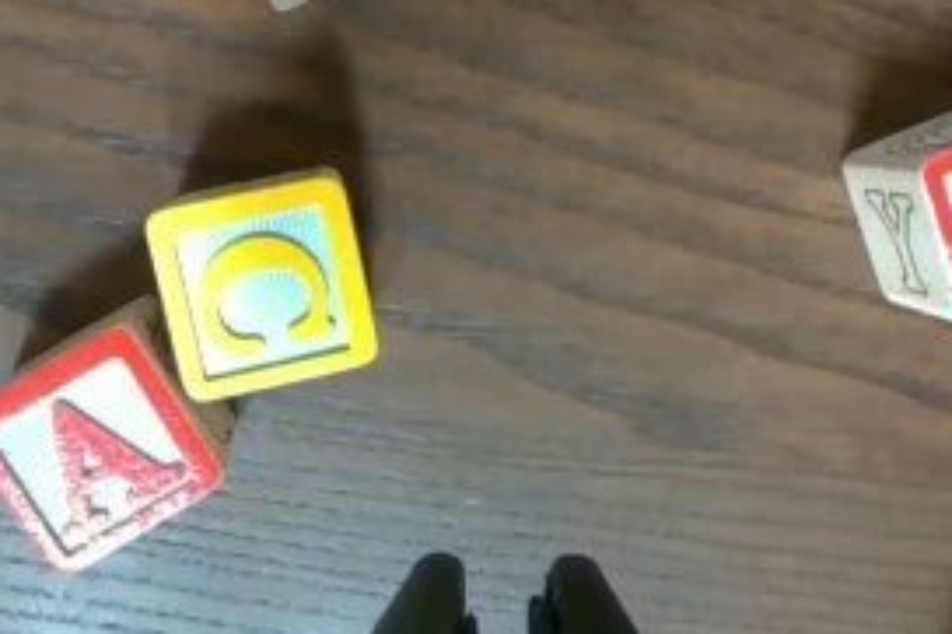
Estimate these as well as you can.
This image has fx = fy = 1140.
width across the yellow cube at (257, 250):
0.03 meters
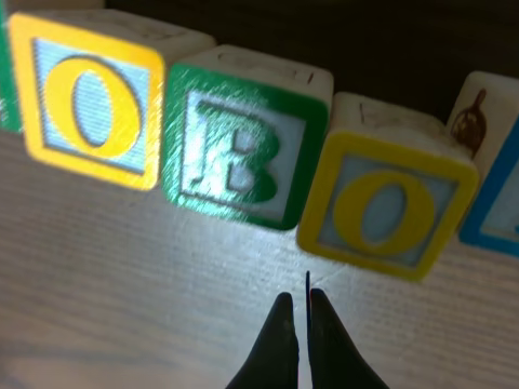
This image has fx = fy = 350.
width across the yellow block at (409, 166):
0.03 meters
